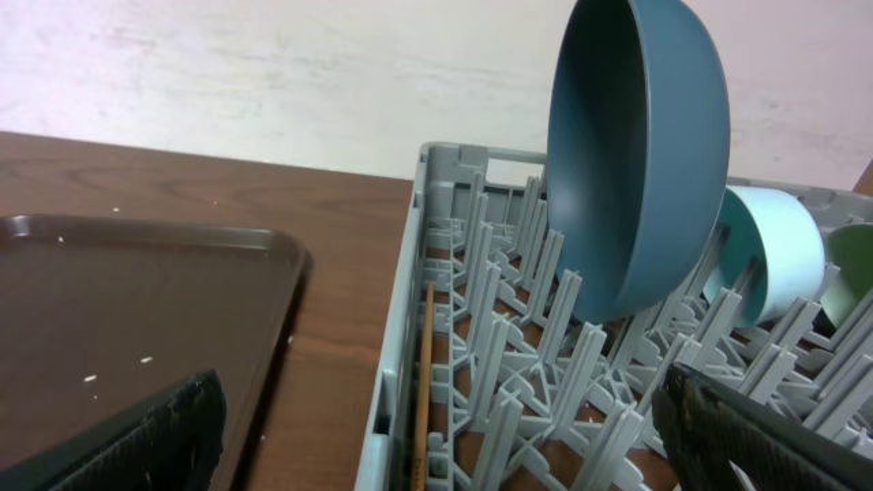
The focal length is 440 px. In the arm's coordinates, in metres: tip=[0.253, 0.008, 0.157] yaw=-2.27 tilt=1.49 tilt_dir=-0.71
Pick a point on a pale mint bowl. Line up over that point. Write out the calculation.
Pale mint bowl: pixel (772, 259)
Spot straight below the gripper: below the image
Gap right in the image ≈ 0.248 m
Gap up in the image ≈ 0.204 m
Image right, in the arm's axes = (cos(yaw), sin(yaw)) = (cos(-2.27), sin(-2.27)) = (-0.644, -0.765)
Image up, in the arm's axes = (-sin(yaw), cos(yaw)) = (0.765, -0.644)
Move = gap right × image right + gap up × image up = 0.248 × (-0.644, -0.765) + 0.204 × (0.765, -0.644) = (-0.004, -0.321) m
New position = tip + move = (0.253, 0.008) + (-0.004, -0.321) = (0.249, -0.313) m
Distance to move = √((-0.004)² + (-0.321)²) = 0.321 m
Lined up before moving (within 0.02 m)? 0.321 ≥ 0.02, so no
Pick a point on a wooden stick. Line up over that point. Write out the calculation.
Wooden stick: pixel (424, 368)
Spot straight below the gripper: below the image
Gap right in the image ≈ 0.007 m
Gap up in the image ≈ 0.153 m
Image right, in the arm's axes = (cos(yaw), sin(yaw)) = (cos(-2.27), sin(-2.27)) = (-0.644, -0.765)
Image up, in the arm's axes = (-sin(yaw), cos(yaw)) = (0.765, -0.644)
Move = gap right × image right + gap up × image up = 0.007 × (-0.644, -0.765) + 0.153 × (0.765, -0.644) = (0.113, -0.104) m
New position = tip + move = (0.253, 0.008) + (0.113, -0.104) = (0.366, -0.096) m
Distance to move = √(0.113² + (-0.104)²) = 0.154 m
Lined up before moving (within 0.02 m)? 0.154 ≥ 0.02, so no
